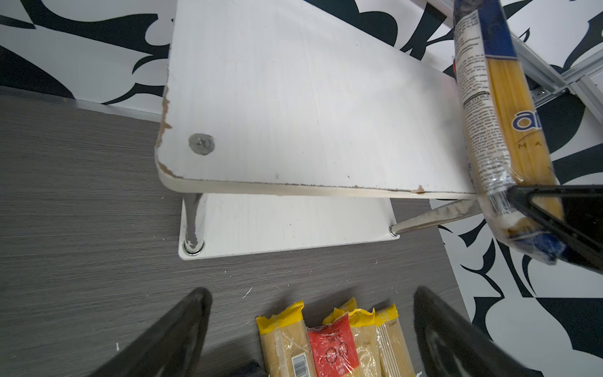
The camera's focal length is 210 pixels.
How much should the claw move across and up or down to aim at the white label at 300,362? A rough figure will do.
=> Left 0.01 metres / down 0.33 metres.
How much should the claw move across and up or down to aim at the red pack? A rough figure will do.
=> Right 0.04 metres / down 0.32 metres.
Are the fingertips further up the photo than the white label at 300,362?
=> Yes.
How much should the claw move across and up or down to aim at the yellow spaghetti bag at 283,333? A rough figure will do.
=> Left 0.04 metres / down 0.30 metres.
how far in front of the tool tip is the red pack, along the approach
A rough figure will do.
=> 0.16 metres.
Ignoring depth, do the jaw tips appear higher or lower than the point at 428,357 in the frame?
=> Higher.
